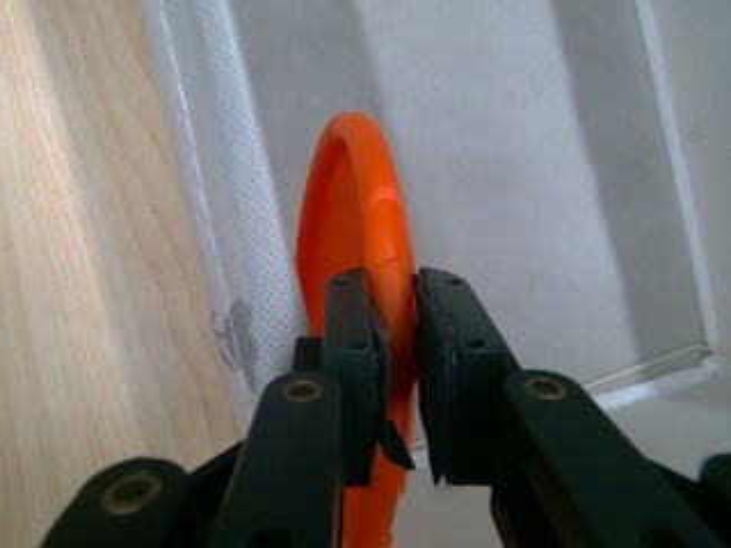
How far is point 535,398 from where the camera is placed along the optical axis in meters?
0.068

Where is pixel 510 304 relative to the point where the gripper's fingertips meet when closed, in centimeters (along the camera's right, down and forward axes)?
(8.1, 1.2, 18.8)

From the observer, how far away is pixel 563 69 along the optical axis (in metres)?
0.306

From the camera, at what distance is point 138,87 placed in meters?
0.262

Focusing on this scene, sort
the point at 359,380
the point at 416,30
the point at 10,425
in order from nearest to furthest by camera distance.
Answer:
the point at 359,380 → the point at 10,425 → the point at 416,30

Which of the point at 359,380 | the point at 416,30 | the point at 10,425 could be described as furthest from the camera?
the point at 416,30

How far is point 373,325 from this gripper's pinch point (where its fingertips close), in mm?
26

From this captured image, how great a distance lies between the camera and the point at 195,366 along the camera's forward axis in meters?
0.267

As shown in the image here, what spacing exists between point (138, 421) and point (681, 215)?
34.6 centimetres

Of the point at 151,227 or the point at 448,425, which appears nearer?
the point at 448,425

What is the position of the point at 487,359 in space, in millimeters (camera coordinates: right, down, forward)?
(19, 13, 76)

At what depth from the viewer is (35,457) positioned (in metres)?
0.253

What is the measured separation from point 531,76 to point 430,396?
27.3 centimetres

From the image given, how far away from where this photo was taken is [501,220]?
300mm

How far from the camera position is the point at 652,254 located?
31.4cm

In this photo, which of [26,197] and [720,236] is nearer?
[26,197]

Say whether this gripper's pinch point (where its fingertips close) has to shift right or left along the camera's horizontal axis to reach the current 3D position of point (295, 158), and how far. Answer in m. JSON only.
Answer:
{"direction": "left", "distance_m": 0.045}

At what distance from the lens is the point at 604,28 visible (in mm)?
310

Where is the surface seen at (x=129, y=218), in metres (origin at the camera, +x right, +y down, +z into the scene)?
(-0.126, -0.030, 0.261)

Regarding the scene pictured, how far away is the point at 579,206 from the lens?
307 millimetres

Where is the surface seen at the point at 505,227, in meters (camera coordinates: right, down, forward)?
(0.084, -0.028, 0.300)

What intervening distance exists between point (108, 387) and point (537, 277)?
25.2 centimetres

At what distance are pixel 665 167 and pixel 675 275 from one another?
0.222 feet

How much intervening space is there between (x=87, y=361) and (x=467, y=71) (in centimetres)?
26.9

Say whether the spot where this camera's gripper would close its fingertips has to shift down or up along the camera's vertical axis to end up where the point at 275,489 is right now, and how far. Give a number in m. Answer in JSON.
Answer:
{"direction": "down", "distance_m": 0.017}

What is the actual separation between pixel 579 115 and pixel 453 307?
0.267m

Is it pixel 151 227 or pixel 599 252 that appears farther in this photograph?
pixel 599 252
